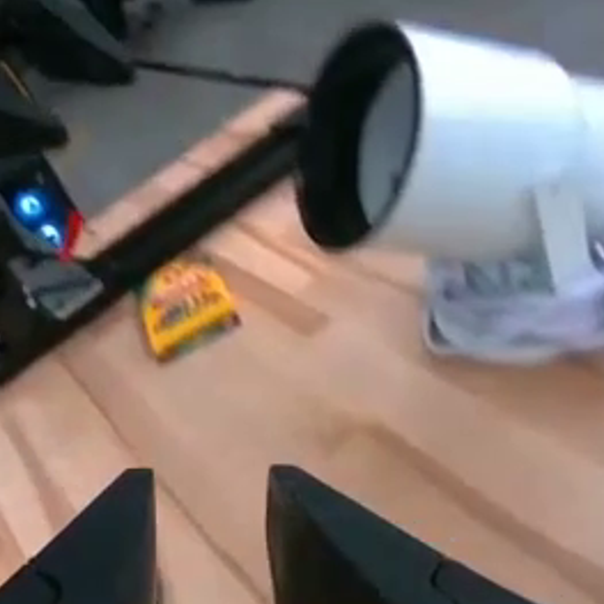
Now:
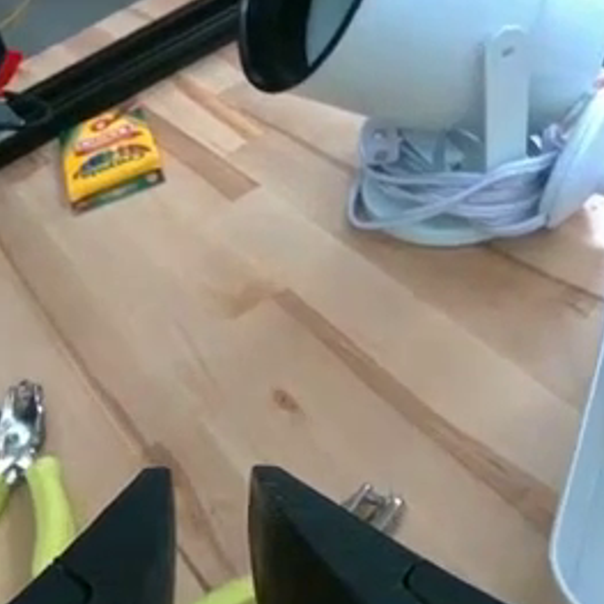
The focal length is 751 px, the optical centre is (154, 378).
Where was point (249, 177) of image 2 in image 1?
[321, 313]
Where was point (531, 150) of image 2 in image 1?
[596, 261]
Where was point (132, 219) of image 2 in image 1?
[215, 365]
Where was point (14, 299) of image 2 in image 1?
[114, 454]
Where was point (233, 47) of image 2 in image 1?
[287, 185]
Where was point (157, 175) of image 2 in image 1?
[233, 319]
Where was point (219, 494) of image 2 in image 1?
out of view
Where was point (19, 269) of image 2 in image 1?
[115, 424]
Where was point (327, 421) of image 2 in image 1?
hidden
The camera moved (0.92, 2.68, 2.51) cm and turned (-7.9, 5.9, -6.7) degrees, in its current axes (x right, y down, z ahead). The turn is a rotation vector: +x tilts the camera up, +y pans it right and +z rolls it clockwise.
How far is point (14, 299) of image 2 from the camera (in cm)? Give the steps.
Match in image 1: (114, 454)
Lens distortion: small
With the camera's turn undone = (114, 454) rotated by (7.9, -5.9, 6.7) degrees = (33, 341)
Parallax in y = 341 - 299 = 42 px
Pixels from centre = 341 - 378 = -37 px
Depth = (focal length · move down - pixels from centre · move ahead) / parallax = (751 · 2.68 - (-37) · 2.51) / 42 = (2012.68 - (-92.87)) / 42 = 2105.55 / 42 = 50.1 cm
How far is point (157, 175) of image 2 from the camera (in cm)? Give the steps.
Match in image 1: (233, 319)
Lens distortion: small
With the camera's turn undone = (233, 319) rotated by (7.9, -5.9, 6.7) degrees = (169, 219)
Parallax in y = 219 - 175 = 44 px
Pixels from centre = 219 - 378 = -159 px
Depth = (focal length · move down - pixels from centre · move ahead) / parallax = (751 · 2.68 - (-159) · 2.51) / 44 = (2012.68 - (-399.09)) / 44 = 2411.77 / 44 = 54.8 cm
